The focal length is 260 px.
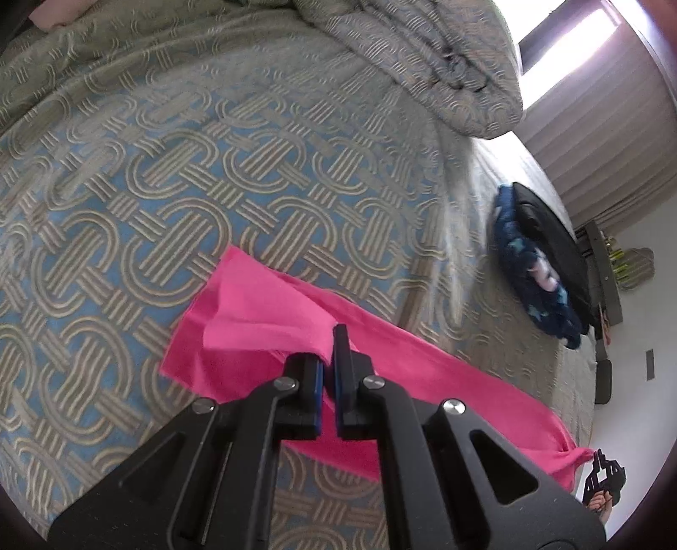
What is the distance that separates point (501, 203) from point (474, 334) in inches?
9.91

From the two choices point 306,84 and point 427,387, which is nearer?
point 427,387

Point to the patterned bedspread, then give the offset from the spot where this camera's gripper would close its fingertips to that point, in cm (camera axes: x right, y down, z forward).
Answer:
(169, 168), offset (-12.6, -11.7, 4.0)

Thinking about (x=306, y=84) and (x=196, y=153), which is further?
(x=306, y=84)

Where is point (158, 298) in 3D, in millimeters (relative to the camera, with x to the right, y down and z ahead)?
(-105, 17, 138)

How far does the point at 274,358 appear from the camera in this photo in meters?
0.149

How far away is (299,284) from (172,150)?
0.159 m

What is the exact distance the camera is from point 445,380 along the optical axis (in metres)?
0.205

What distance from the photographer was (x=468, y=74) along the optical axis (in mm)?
352

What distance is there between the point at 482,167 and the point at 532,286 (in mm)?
293

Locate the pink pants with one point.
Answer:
[270,312]

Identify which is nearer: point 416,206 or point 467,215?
point 416,206

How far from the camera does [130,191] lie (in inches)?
5.88

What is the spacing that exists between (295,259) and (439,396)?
6.79 inches

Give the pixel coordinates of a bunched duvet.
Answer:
(445,55)

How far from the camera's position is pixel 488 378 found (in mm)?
230

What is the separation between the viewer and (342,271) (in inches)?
8.02

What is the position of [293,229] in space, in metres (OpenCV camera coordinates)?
(-0.026, -0.032, 0.198)

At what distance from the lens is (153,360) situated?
12.3 cm

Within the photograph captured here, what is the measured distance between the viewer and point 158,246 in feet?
0.487
